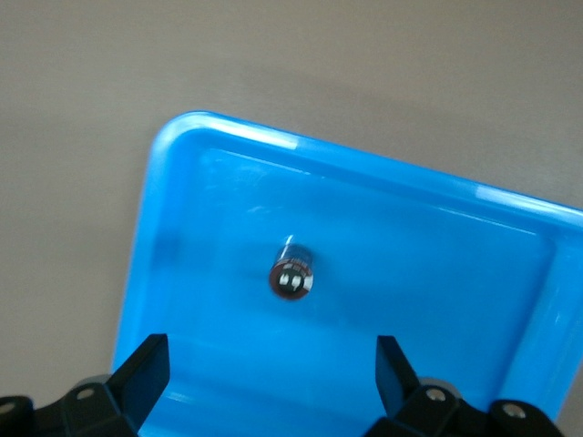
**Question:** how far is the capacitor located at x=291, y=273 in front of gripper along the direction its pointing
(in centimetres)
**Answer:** Roughly 8.0 centimetres

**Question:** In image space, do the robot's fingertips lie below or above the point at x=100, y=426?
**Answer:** Above

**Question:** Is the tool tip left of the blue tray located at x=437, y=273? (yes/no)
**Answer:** Yes

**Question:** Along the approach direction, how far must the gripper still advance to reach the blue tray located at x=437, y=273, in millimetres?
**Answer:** Roughly 118 millimetres

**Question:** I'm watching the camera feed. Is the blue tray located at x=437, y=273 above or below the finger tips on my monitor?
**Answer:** Above

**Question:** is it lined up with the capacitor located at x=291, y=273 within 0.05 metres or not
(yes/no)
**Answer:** Yes

